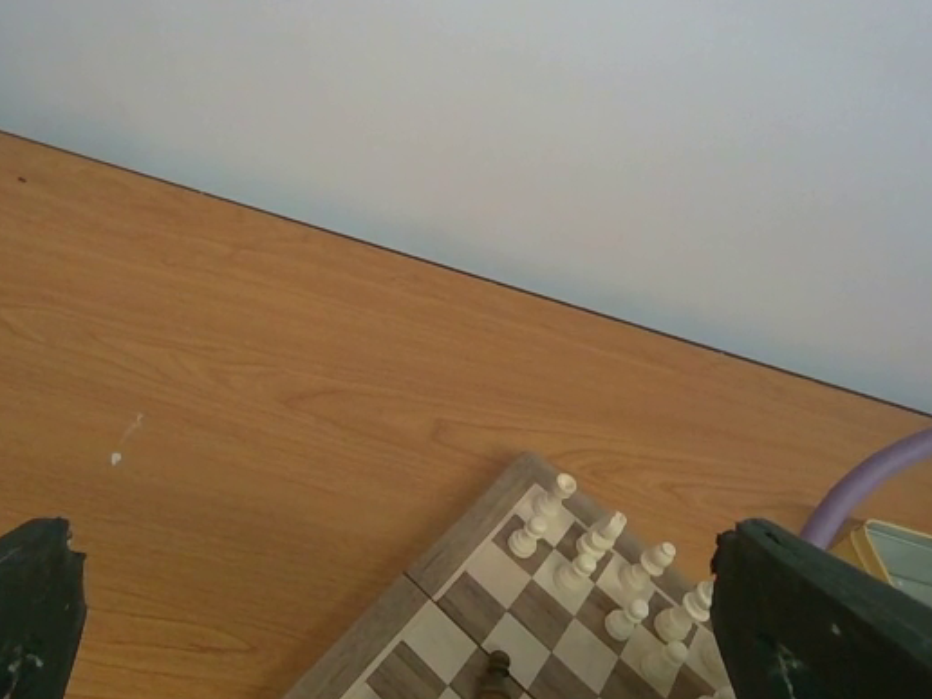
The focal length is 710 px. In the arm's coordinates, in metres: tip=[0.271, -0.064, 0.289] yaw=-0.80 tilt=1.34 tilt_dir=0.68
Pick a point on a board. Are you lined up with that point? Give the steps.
Board: pixel (441, 596)
Going straight down, the gripper lands: below the image
Error right in the image ≈ 0.112 m
Error up in the image ≈ 0.146 m
Image right, in the arm's axes = (cos(yaw), sin(yaw)) = (cos(-0.80), sin(-0.80)) = (0.697, -0.717)
Image up, in the arm's axes = (-sin(yaw), cos(yaw)) = (0.717, 0.697)
Move = error right × image right + error up × image up = 0.112 × (0.697, -0.717) + 0.146 × (0.717, 0.697) = (0.183, 0.021) m
Goal = tip + move = (0.271, -0.064) + (0.183, 0.021) = (0.454, -0.043) m
Length of the move = √(0.183² + 0.021²) = 0.184 m
Lined up (within 0.02 m)? 0.184 ≥ 0.02, so no
